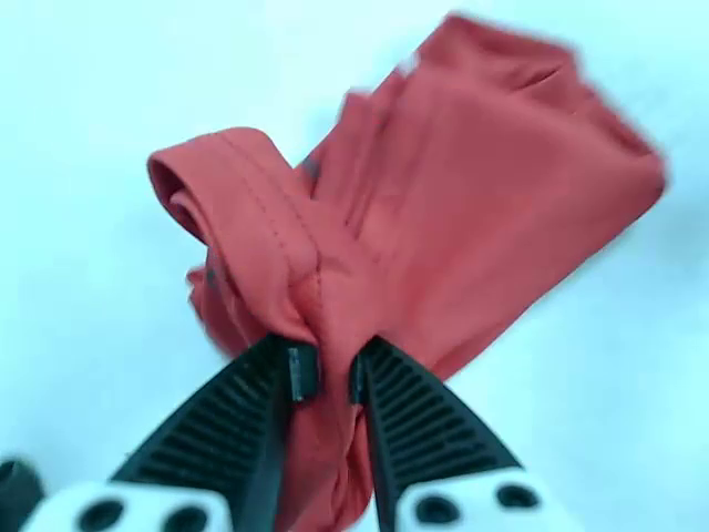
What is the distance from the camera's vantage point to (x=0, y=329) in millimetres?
258

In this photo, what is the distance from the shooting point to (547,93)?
0.647ft

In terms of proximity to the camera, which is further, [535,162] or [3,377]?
[3,377]

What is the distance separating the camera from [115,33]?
0.231m

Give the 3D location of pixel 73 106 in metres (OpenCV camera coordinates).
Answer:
(-0.133, -0.076, 0.238)

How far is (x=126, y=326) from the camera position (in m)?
0.249

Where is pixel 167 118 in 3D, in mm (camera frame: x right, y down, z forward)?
(-87, -69, 233)

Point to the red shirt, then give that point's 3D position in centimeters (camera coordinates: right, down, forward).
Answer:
[465,211], at (4.3, -2.2, 19.3)

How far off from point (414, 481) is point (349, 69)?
0.185 metres

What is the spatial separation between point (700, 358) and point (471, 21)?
175mm

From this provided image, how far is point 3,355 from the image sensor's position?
0.260 m

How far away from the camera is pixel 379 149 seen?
0.640 ft

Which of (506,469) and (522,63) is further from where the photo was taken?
(522,63)

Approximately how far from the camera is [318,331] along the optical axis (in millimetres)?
123

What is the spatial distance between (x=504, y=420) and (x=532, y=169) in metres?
0.117

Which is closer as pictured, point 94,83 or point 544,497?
point 544,497

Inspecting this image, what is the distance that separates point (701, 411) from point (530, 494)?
197 mm

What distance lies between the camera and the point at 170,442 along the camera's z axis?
8.9cm
